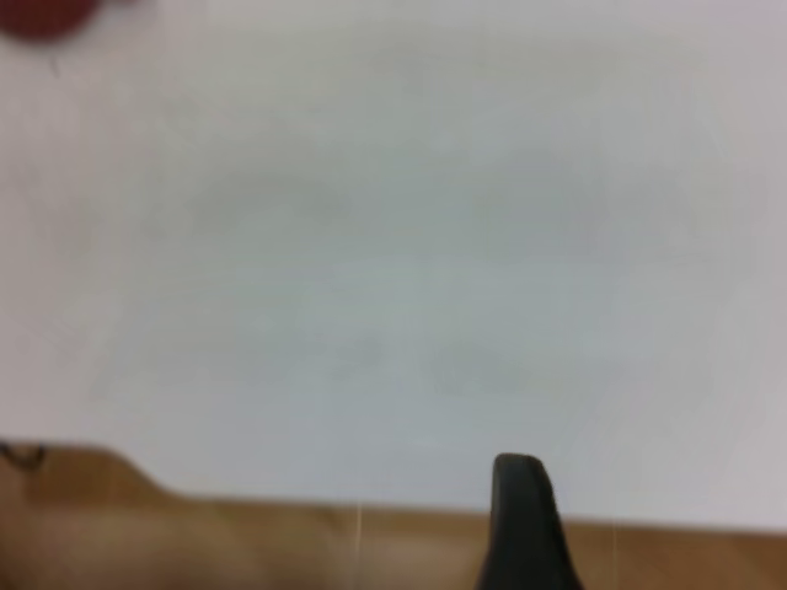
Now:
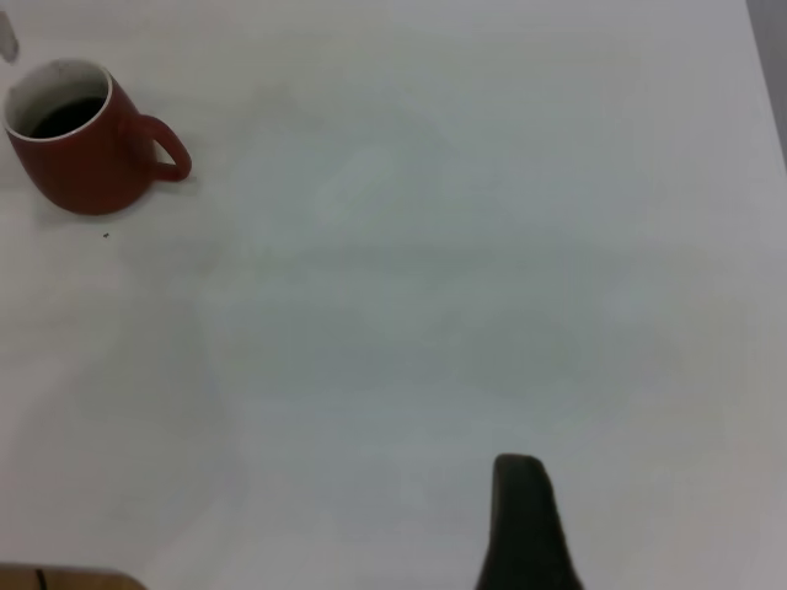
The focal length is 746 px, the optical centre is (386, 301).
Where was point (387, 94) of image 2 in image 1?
out of view
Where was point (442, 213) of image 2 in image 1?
[449, 64]
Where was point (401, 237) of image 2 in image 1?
[404, 94]
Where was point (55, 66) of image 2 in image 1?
out of view
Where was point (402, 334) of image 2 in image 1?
[404, 205]
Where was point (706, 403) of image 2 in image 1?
[725, 281]
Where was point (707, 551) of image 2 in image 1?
[713, 433]
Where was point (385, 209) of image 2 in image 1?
[386, 60]
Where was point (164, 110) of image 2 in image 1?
out of view
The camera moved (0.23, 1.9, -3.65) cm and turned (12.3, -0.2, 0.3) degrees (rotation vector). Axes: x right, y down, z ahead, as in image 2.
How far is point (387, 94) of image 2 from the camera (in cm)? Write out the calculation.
Match in image 1: out of view, so can't triangulate
Estimated depth ≈ 62.7 cm
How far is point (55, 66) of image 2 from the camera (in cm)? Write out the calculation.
Match in image 1: out of view, so can't triangulate
Estimated depth ≈ 53.8 cm
